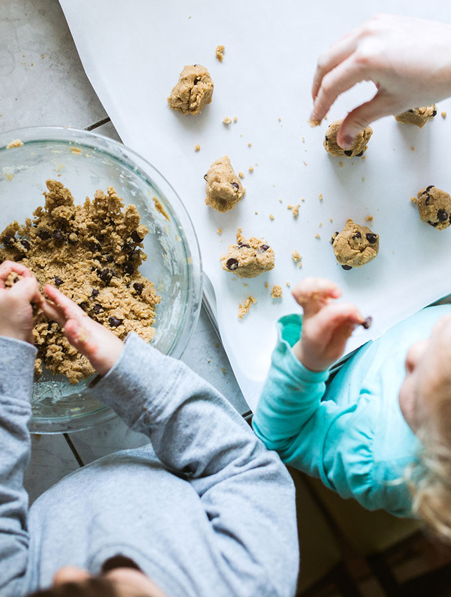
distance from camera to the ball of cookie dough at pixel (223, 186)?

approx. 62.3 cm

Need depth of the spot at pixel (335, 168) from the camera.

approx. 65.9 cm

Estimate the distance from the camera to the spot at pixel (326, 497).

approx. 76.0 cm

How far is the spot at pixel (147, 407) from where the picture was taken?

approx. 56.5 cm

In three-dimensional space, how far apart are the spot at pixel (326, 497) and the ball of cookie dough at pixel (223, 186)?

approx. 34.9 cm

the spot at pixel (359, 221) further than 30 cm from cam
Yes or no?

yes

